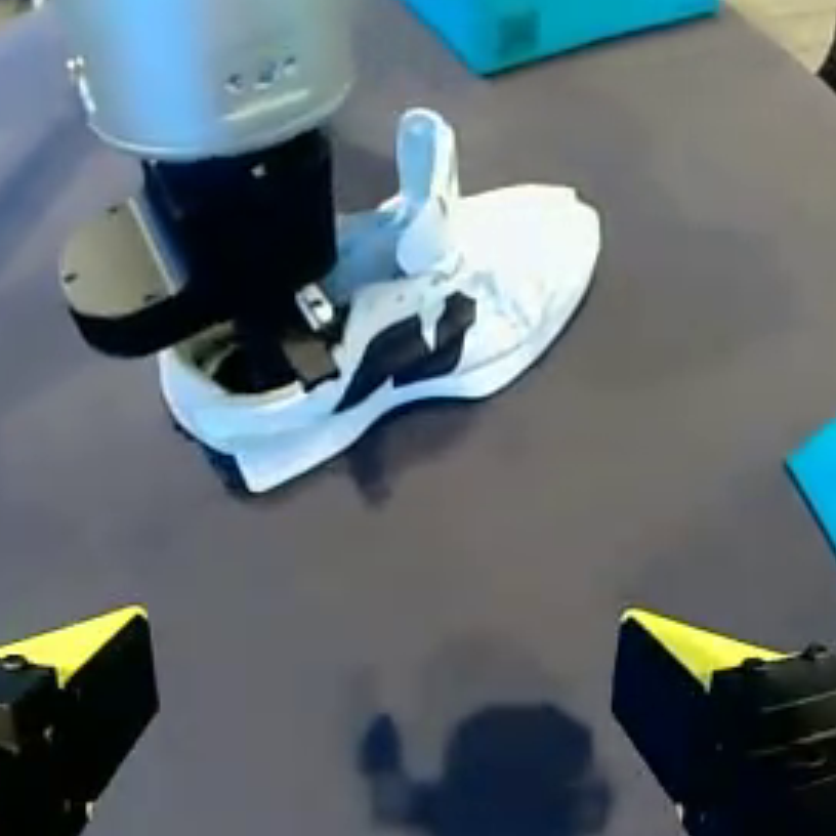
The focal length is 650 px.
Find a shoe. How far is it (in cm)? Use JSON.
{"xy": [456, 290], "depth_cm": 35.5}
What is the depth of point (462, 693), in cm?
33.4
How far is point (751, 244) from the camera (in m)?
0.43
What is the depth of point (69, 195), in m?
0.54
